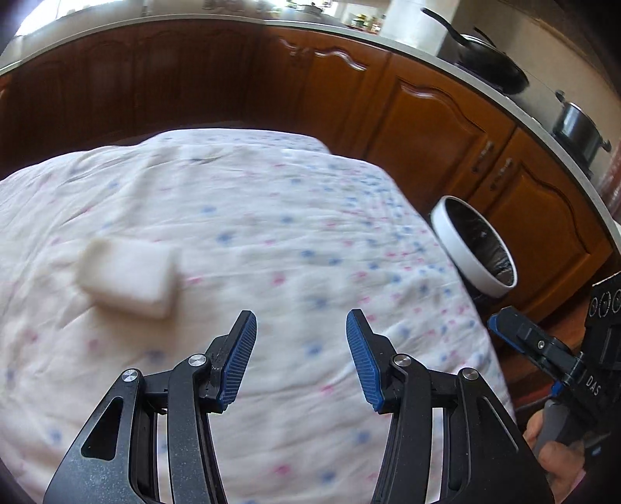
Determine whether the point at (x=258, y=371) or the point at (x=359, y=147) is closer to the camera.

The point at (x=258, y=371)

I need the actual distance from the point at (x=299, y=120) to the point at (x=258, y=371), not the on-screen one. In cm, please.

107.7 cm

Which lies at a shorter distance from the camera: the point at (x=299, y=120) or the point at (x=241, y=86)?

The point at (x=299, y=120)

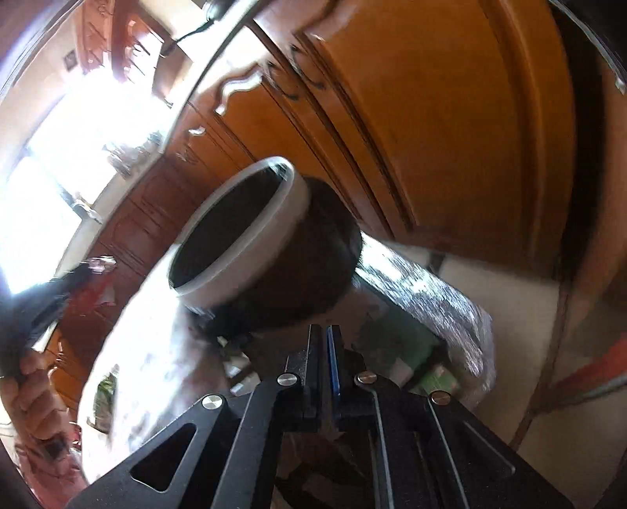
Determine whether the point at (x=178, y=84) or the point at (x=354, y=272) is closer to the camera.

The point at (x=354, y=272)

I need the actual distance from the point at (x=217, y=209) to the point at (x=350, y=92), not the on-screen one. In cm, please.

29.2 cm

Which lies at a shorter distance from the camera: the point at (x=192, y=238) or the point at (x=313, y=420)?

The point at (x=313, y=420)

